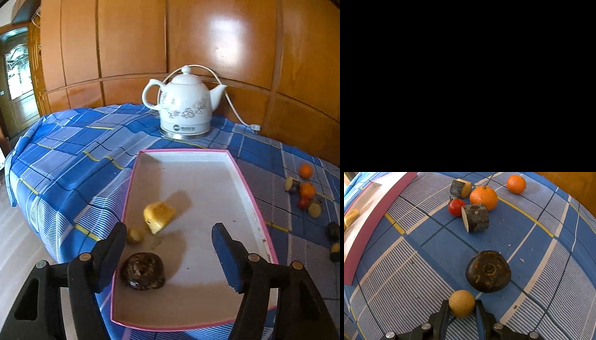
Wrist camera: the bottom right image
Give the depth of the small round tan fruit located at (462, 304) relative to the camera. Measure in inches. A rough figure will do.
4 in
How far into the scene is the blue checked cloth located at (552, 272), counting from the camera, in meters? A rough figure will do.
0.12 m
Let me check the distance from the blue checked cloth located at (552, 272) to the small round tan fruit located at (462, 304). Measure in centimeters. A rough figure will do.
12 cm
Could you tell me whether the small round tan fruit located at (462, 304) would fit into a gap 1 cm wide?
no
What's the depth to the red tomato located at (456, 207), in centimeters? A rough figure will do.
14 cm
